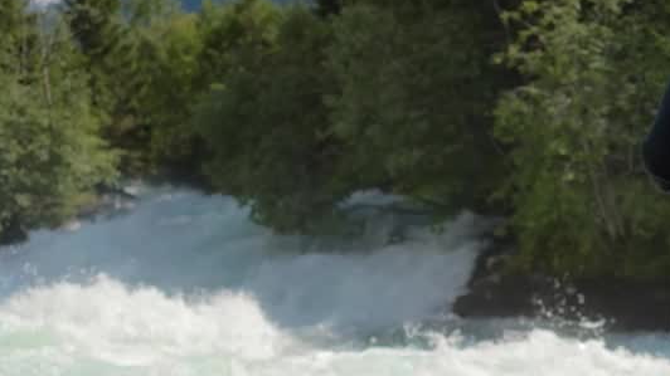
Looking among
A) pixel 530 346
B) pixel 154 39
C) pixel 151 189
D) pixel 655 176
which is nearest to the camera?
pixel 655 176

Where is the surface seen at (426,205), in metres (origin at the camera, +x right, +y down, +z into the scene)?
(1.87, 0.36, 20.76)

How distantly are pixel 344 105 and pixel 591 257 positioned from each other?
587 centimetres

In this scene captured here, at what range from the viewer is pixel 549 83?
623 inches

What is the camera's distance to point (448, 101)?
18753 millimetres

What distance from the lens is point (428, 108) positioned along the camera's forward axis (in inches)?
736

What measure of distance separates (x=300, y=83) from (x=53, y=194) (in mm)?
8726

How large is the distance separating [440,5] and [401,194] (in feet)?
12.9

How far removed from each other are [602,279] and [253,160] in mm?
8974

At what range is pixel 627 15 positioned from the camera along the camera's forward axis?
16.6 m

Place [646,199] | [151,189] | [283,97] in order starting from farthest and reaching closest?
[151,189], [283,97], [646,199]

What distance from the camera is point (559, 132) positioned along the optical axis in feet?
51.4

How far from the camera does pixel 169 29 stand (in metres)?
52.2

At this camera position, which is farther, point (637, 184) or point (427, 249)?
point (427, 249)

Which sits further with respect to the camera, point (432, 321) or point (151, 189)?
point (151, 189)

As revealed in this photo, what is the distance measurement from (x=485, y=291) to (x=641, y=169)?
348cm

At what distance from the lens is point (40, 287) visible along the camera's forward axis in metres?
21.2

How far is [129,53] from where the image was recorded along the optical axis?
47.6 metres

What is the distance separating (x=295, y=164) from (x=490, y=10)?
5.35 metres

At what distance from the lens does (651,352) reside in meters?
13.0

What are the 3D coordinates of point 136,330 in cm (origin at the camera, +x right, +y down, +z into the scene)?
(-300, 219, 1594)

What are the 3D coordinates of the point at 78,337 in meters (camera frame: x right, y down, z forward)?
(-3.65, 2.17, 15.06)

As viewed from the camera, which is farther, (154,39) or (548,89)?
(154,39)
